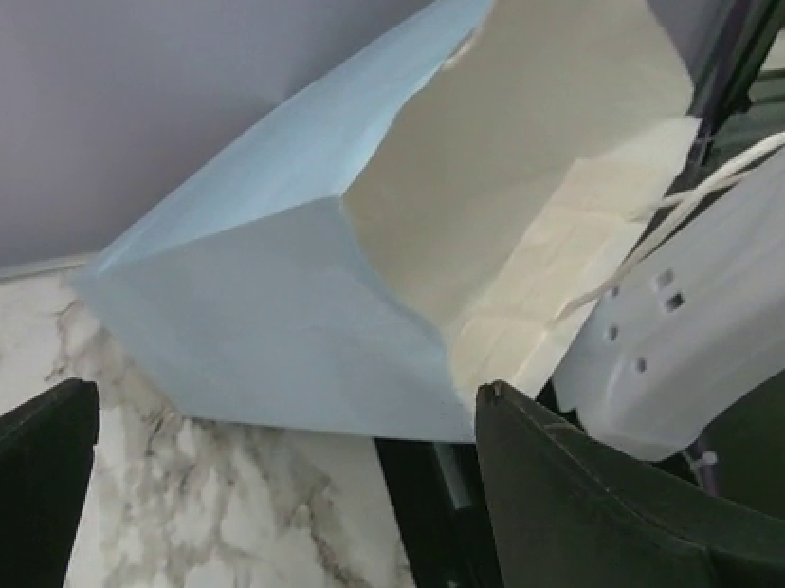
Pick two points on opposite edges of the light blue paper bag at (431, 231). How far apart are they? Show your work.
Real size ≈ 33.0 cm
Edge pixels: (182, 410), (675, 57)
Apparent size = √((675 − 182)² + (410 − 57)²) = 606 px
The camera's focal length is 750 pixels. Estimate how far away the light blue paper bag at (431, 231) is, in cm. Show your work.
Depth = focal length × real size / apparent size = 750 × 33.0 / 606 = 40.8 cm
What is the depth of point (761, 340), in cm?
24.8
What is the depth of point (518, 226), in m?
0.363
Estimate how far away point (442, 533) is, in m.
0.434
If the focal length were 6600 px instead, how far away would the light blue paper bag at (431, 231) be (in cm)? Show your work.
Depth = focal length × real size / apparent size = 6600 × 33.0 / 606 = 359.4 cm
